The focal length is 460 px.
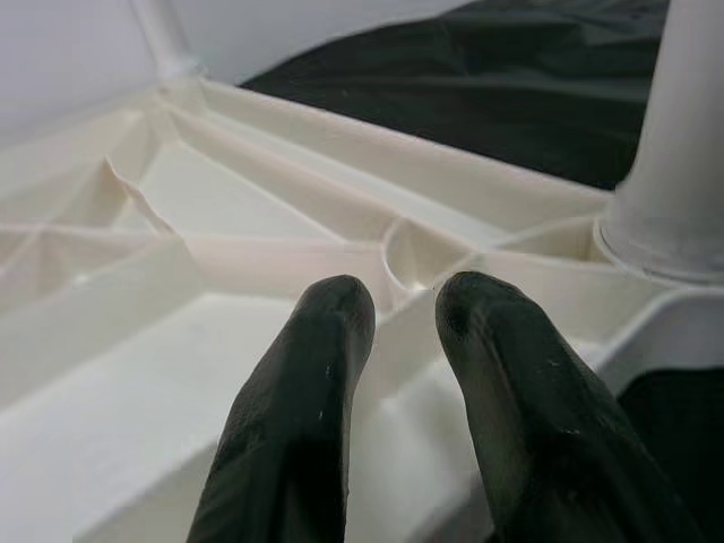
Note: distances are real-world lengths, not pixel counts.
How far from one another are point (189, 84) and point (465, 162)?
293 millimetres

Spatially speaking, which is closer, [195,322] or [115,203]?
[195,322]

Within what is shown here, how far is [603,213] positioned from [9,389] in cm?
20.4

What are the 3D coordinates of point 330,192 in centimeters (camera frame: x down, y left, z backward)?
(-3.5, 1.7, -20.7)

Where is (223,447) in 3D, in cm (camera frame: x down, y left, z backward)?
(2.3, 1.9, -6.0)

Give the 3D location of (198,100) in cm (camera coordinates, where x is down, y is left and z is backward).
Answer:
(-14.3, 14.1, -38.1)

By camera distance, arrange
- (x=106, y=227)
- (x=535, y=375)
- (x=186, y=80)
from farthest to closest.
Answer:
(x=186, y=80)
(x=106, y=227)
(x=535, y=375)

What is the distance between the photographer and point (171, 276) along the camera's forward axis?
182mm

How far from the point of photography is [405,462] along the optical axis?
11.3 centimetres

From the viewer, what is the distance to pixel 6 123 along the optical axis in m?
0.39

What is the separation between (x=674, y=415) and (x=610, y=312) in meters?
0.03

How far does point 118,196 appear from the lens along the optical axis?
0.851ft

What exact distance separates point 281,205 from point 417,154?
0.07 metres

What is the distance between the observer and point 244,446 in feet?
0.19

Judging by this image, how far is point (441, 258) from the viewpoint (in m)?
0.16

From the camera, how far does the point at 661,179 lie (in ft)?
0.36

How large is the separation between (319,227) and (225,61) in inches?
12.65

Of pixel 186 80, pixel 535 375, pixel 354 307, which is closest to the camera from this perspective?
pixel 535 375

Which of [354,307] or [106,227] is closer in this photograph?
[354,307]

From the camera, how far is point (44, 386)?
0.16 metres

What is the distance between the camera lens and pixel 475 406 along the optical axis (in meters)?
0.08

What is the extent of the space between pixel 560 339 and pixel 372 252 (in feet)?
0.30

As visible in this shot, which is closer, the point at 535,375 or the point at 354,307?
the point at 535,375
